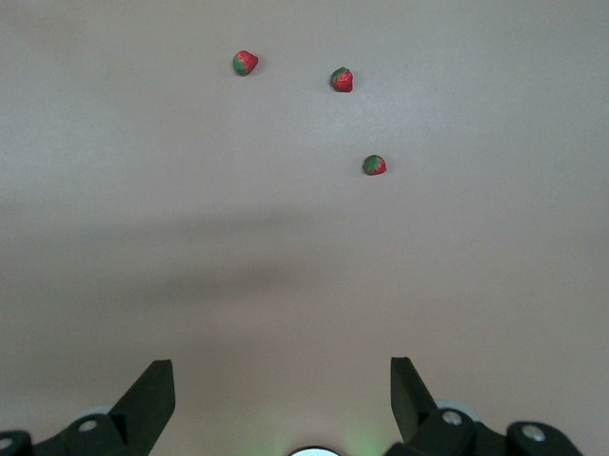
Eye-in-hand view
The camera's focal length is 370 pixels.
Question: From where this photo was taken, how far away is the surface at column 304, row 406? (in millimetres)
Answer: Roughly 689 mm.

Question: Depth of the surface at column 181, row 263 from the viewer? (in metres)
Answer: Roughly 0.64 m.

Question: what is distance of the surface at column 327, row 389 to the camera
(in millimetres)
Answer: Roughly 680 mm.

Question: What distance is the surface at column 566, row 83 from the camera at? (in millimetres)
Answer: Roughly 559 mm.

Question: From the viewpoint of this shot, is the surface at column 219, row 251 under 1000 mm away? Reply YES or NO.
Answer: YES.

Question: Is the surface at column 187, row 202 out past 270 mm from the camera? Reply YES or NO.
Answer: YES.

